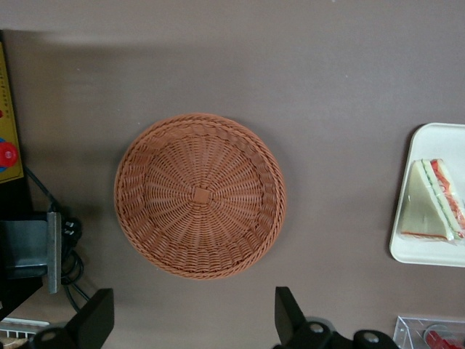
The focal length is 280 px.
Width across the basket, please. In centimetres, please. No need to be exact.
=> To fit around the basket, the fingers should spread 29 cm.
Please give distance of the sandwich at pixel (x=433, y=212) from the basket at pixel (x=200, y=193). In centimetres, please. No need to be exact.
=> A string stretched from the sandwich at pixel (x=433, y=212) to the basket at pixel (x=200, y=193) would measure 40 cm.
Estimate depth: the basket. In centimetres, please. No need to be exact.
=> The basket lies at roughly 52 cm from the camera.
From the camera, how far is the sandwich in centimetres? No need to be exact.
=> The camera sees the sandwich at a depth of 47 cm.
